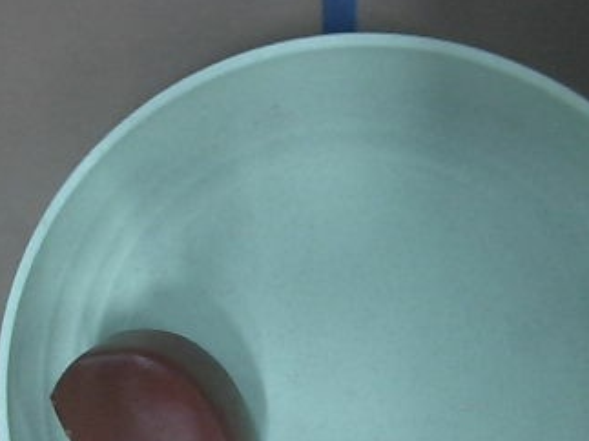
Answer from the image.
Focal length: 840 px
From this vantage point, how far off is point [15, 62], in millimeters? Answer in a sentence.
Looking through the camera, point [15, 62] is about 250 mm away.

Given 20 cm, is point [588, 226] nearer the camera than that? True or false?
false

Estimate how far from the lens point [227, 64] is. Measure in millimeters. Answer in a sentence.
From where the picture was taken, point [227, 64] is about 221 mm away.

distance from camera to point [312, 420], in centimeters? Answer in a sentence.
The camera sees point [312, 420] at a depth of 24.8 cm.

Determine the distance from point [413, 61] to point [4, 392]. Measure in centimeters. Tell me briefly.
Straight-line distance, point [413, 61] to point [4, 392]: 14.2 cm.

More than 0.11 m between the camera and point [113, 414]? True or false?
true

